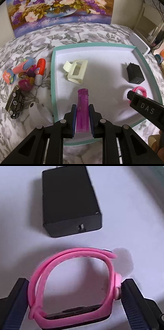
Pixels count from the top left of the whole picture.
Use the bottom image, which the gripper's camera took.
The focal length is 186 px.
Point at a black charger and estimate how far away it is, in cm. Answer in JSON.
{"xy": [69, 203], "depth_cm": 13.1}
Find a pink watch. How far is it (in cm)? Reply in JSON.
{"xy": [74, 288], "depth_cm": 14.0}
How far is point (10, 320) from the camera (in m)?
0.081
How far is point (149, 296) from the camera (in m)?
0.131
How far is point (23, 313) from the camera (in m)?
0.103
